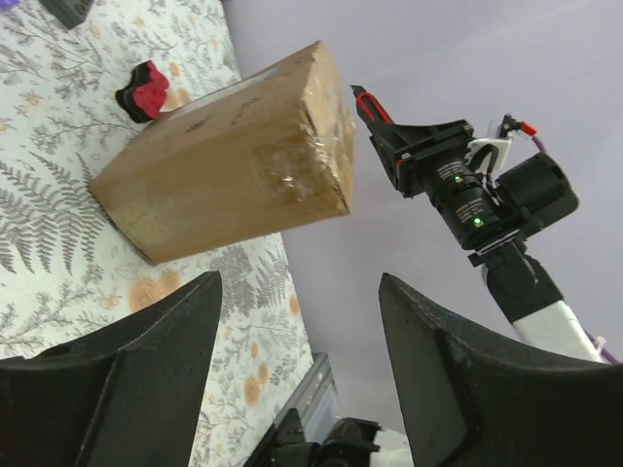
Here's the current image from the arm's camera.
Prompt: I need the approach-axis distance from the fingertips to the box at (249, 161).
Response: 153 mm

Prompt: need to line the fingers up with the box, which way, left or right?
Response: left

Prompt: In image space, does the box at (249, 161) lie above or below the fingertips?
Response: above

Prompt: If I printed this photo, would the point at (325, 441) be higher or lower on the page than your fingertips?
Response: lower

